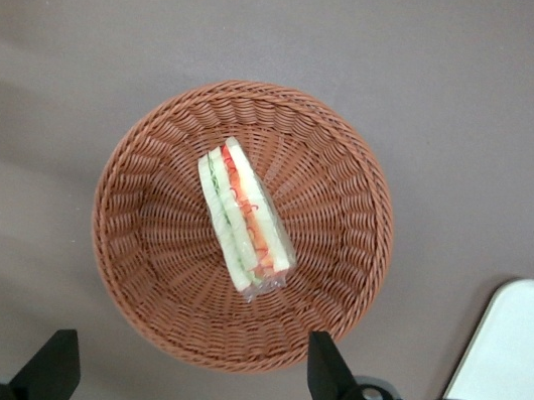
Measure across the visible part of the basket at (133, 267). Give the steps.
Actual size ≈ 29.0 cm
Edge pixels: (116, 302), (368, 149)
Apparent size = √((368 − 116)² + (302 − 149)²) = 295 px
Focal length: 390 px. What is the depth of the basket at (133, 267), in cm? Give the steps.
Distance = focal length × actual size / apparent size = 390 × 29.0 / 295 = 38.3 cm
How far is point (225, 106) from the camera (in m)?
0.370
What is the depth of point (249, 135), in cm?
40.2
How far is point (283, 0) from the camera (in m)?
0.389
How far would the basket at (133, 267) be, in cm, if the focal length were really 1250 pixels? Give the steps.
Distance = focal length × actual size / apparent size = 1250 × 29.0 / 295 = 122.9 cm
